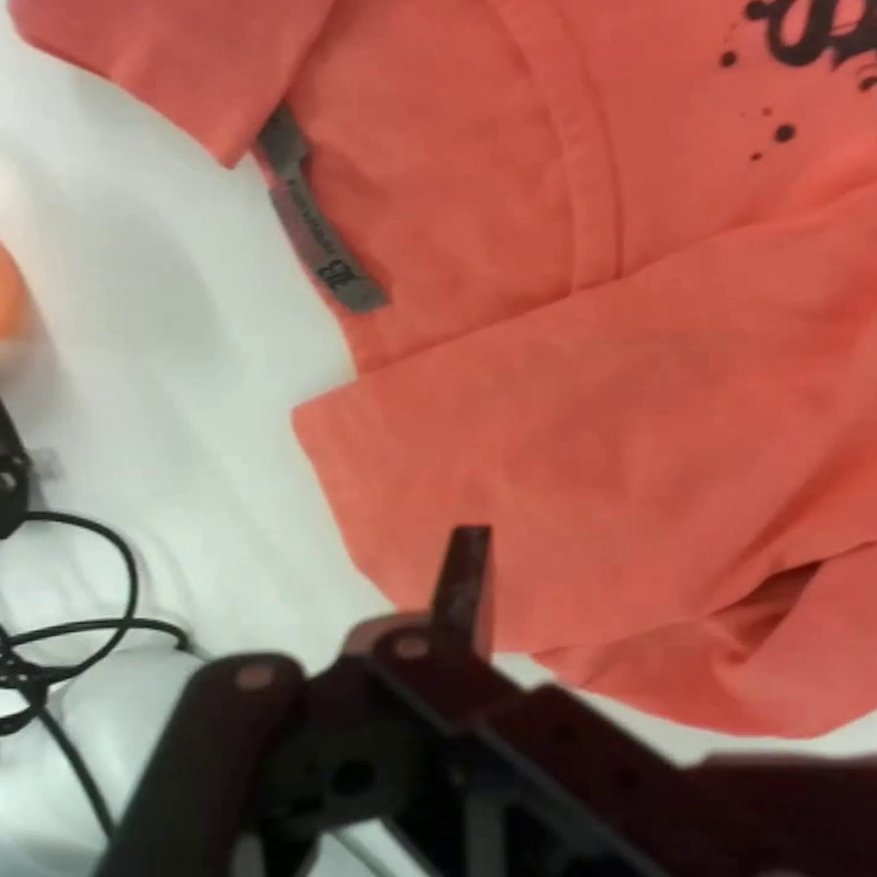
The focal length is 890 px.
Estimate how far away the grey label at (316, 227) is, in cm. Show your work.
True size ≈ 5.9 cm
Endpoints: (264, 126), (361, 312)
Apparent size = √((361 − 264)² + (312 − 126)²) = 210 px
Depth = focal length × true size ÷ apparent size = 890 × 5.9 ÷ 210 = 25.0 cm
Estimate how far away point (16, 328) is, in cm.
30.8
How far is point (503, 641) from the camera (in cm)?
31.2
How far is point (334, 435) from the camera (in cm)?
29.4
